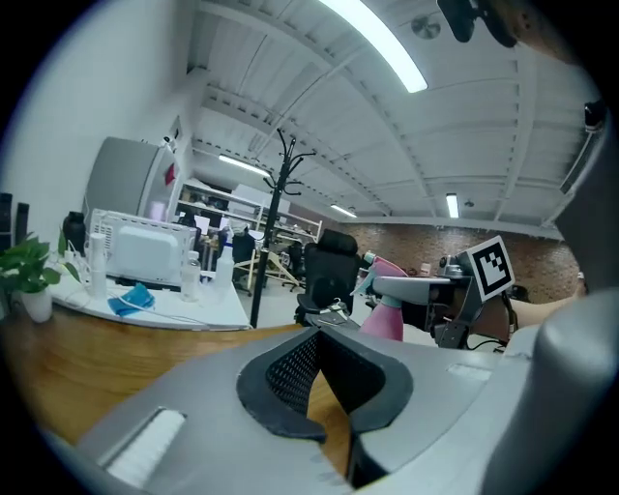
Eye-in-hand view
What depth does the camera see the bottle at pixel (387,315) at, in meters?

0.19 m

How far is the surface at (310,137) to the bottle at pixel (387,315), in meters?

2.77 m

Am I right that the surface at (310,137) is closer to the camera than the surface at (188,197), or not?

yes

For this image, determine the depth of the surface at (401,189). (Unit: meters)

2.94 m

Tell me which of the surface at (258,214) and the surface at (395,149) is more distant from the lens.

the surface at (258,214)

How far away from the viewer does the surface at (242,300) sit, in meters?

2.08 m

depth of the surface at (288,305)
(Unit: meters)

2.37 m

